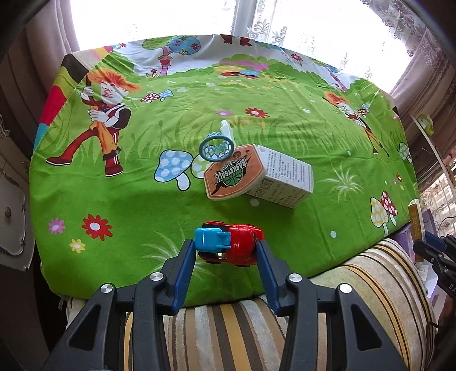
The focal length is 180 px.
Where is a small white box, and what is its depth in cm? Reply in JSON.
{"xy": [287, 183], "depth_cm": 16.3}
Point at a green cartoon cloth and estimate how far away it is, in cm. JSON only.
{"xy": [128, 108], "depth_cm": 25.3}
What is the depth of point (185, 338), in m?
0.099
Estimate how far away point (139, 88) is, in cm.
29.0
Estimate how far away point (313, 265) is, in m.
0.170
